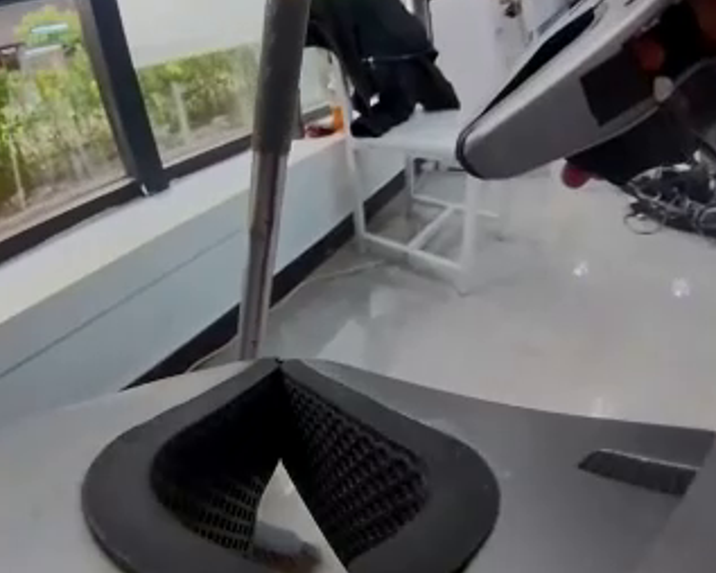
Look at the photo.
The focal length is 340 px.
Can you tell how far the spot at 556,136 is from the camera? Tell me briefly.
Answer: About 0.119m.
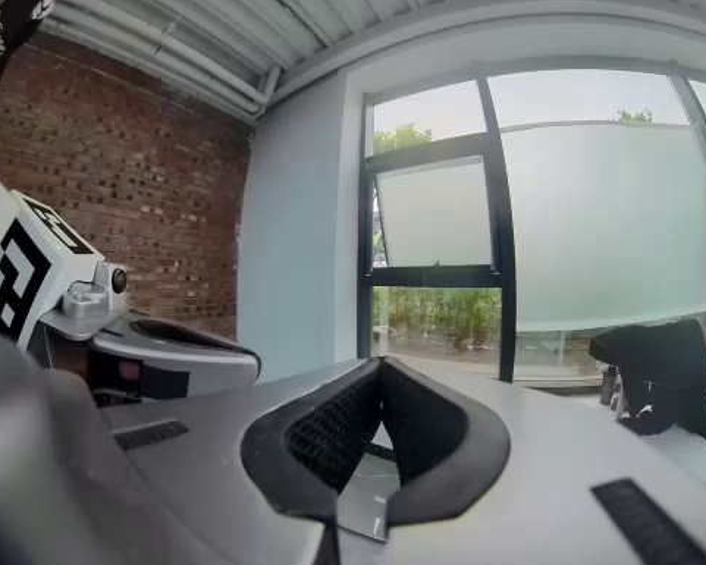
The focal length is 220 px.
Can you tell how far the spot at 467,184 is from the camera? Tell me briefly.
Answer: About 1.160m.
